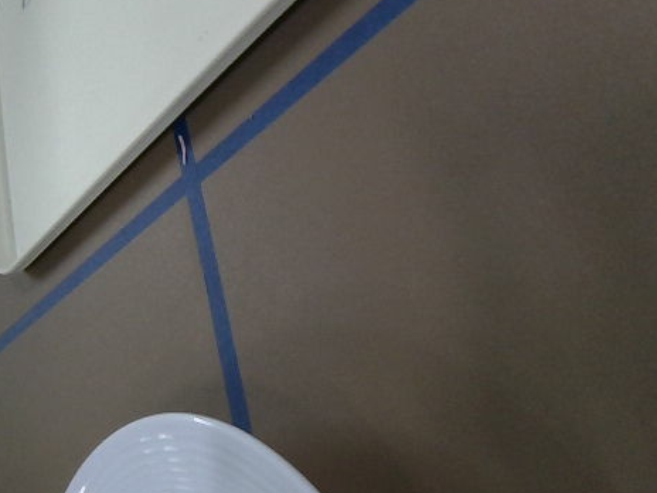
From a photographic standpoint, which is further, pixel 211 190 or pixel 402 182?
pixel 211 190

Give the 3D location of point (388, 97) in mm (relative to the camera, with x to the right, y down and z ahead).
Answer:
(20, -49, 221)

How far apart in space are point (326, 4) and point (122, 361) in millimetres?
188

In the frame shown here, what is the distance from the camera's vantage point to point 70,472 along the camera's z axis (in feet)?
1.101

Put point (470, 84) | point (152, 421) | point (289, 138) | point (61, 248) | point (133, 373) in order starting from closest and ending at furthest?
point (470, 84), point (152, 421), point (289, 138), point (133, 373), point (61, 248)

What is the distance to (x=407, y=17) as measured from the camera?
219mm

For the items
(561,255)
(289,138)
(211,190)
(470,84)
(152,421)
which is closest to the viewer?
(561,255)

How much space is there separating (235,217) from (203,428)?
0.090 metres

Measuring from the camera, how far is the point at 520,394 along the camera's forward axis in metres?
0.180

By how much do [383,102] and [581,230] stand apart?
8.1 cm

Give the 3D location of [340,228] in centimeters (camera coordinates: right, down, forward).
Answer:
(0.4, -0.6, 22.9)

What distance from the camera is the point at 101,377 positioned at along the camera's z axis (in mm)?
324

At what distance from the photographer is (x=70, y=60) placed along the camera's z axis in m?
0.378

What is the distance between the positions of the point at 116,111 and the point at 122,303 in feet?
0.328

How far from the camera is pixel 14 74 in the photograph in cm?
43.2

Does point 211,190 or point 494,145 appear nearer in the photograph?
point 494,145

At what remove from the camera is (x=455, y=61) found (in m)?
0.206

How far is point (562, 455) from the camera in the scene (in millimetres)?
170

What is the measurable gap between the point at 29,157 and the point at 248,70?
0.203 metres

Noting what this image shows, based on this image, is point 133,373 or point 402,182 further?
point 133,373

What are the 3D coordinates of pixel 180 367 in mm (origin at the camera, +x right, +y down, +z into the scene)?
(-64, 53, 280)

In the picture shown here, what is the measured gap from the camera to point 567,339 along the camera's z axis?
17.3 centimetres

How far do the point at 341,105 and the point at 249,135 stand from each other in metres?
0.049
